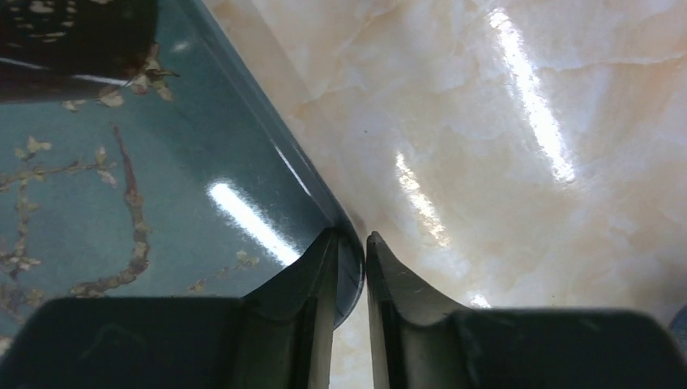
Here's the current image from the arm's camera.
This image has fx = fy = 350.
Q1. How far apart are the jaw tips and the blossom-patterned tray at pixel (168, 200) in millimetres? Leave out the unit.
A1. 77

